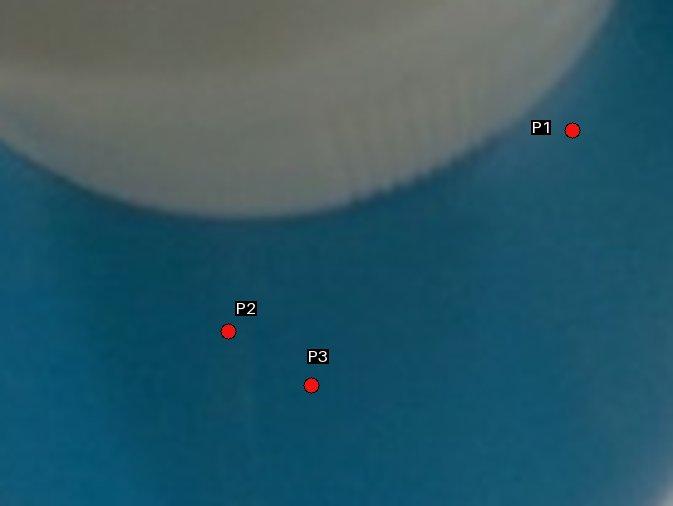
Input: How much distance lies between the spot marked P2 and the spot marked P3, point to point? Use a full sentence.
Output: The actual distance between the spot marked P2 and the spot marked P3 is close to 0.3 inches.
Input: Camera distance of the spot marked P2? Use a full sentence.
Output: Measured from the camera, the spot marked P2 is 3.2 inches away.
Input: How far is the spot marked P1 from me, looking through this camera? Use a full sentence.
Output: Measured from the camera, the spot marked P1 is 3.0 inches away.
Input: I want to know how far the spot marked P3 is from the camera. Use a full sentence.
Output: The estimated depth of the spot marked P3 from the camera is 3.2 inches.
